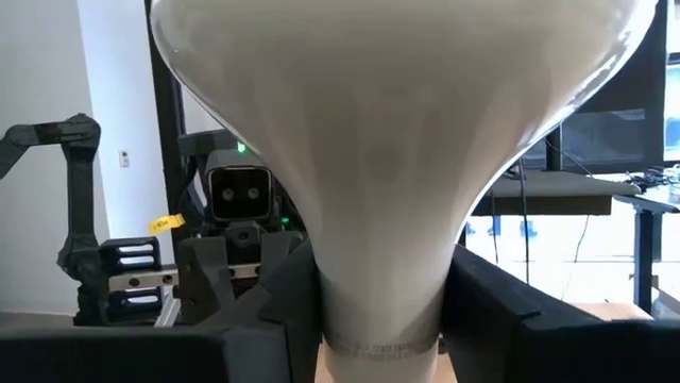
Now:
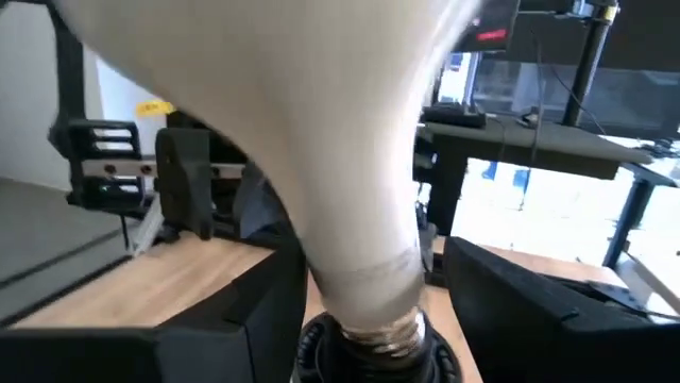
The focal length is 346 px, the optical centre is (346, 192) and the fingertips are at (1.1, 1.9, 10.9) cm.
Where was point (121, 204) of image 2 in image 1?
[144, 315]
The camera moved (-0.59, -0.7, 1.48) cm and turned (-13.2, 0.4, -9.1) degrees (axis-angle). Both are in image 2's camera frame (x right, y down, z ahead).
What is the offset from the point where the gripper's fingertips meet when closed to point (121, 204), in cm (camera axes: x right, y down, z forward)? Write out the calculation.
In image 1: (144, 315)
Lens distortion: too large to triangulate
Depth ≈ 22.7 cm
Right of the camera = (x - centre x) · depth / focal length = (121 - 346) · 22.7 / 346 = -14.8 cm
Down from the camera = (y - centre y) · depth / focal length = (204 - 192) · 22.7 / 346 = 0.8 cm
From the fingertips = (right, down, depth) - fingertips = (-14.8, 0.8, 22.7) - (1.1, 1.9, 10.9) = (-15.9, -1.1, 11.8) cm
Between the fingers? no
